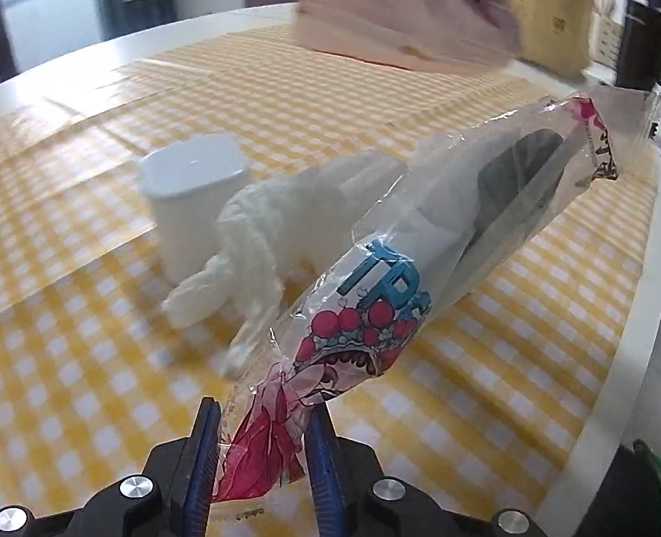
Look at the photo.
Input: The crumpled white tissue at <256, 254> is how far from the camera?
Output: 18 centimetres.
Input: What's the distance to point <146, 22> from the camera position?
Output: 263 centimetres.
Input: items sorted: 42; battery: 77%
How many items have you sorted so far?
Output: I have sorted 42 items so far.
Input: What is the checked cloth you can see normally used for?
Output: Covering and protecting a table
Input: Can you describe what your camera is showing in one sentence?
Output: My gripper is holding a clear plastic wrapper with pink and blue printing over a table with a yellow and white checked cloth, where a white container and a crumpled white, thin-looking item also sit.
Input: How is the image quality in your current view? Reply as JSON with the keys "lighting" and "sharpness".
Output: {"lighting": "bright", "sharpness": "somewhat soft, with some blur"}
